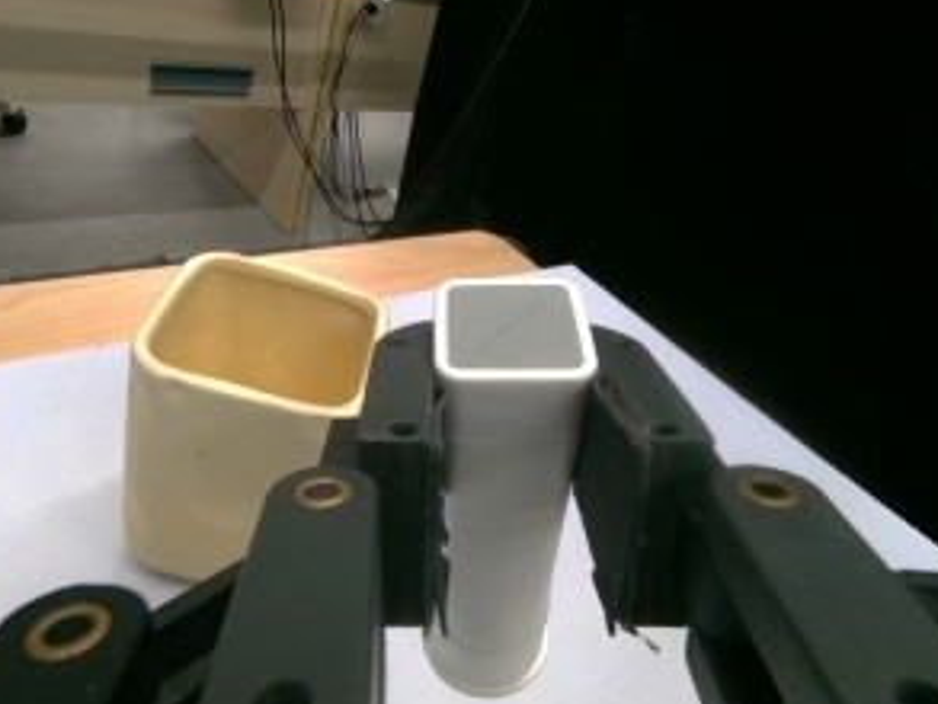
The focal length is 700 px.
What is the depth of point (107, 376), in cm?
35.1
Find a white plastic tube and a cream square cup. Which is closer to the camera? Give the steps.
White plastic tube: at (513, 353), depth: about 9.6 cm
Cream square cup: at (254, 337), depth: about 28.6 cm
Comparison: 9.6 < 28.6
Closer to the camera: white plastic tube
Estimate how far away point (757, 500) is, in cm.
6.8
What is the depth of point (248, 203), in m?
1.78
